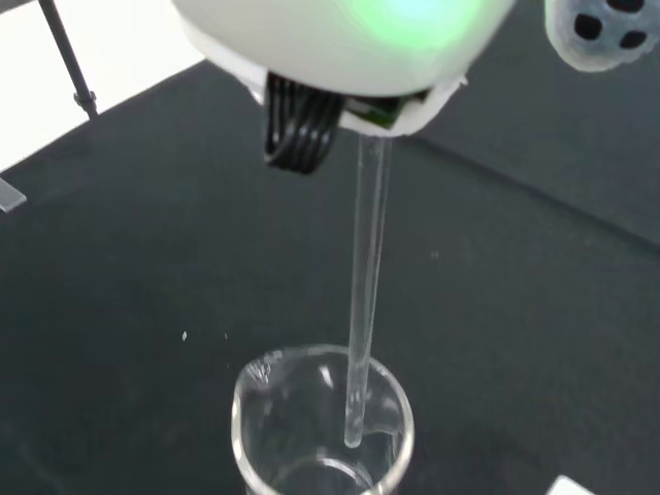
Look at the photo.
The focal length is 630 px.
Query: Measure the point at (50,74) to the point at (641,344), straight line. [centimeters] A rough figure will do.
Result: Roughly 174 cm.
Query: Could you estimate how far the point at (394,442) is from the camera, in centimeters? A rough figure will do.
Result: Its depth is about 25 cm.
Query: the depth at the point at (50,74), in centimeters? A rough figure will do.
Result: I'd estimate 174 cm.
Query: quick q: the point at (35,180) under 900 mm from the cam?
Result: yes
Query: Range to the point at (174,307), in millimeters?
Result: 401 mm, roughly.
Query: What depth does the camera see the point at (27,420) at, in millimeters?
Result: About 348 mm.
